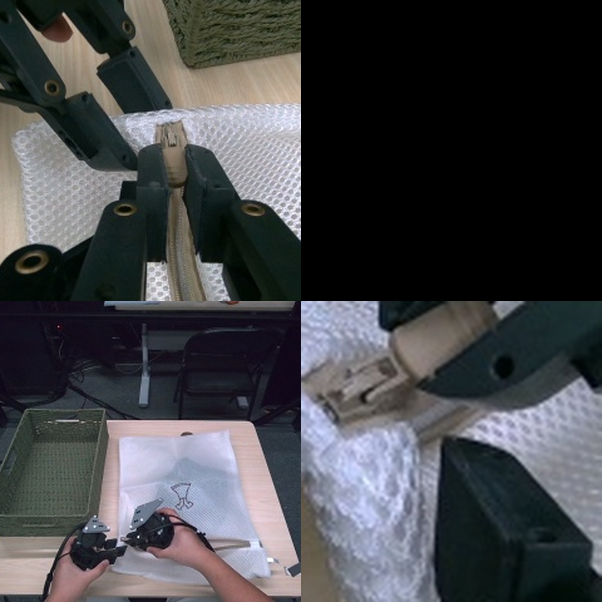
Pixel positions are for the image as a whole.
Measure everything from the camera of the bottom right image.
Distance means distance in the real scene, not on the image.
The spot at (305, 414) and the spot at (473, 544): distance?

2.9 cm

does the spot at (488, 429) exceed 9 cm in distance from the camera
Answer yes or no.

yes

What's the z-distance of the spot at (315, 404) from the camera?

9.1 cm

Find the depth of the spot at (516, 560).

7.4 cm

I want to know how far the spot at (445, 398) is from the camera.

9.7 cm

